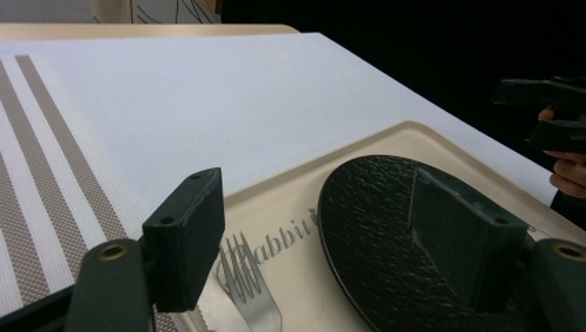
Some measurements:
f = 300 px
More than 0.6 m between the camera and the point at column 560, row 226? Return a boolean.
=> False
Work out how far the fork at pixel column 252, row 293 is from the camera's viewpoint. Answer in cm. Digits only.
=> 19.1
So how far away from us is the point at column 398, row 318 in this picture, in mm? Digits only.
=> 187
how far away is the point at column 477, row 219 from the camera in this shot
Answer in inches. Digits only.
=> 2.8
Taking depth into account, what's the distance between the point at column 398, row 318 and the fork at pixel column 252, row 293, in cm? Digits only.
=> 9.4
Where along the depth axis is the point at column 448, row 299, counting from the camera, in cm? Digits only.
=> 21.1
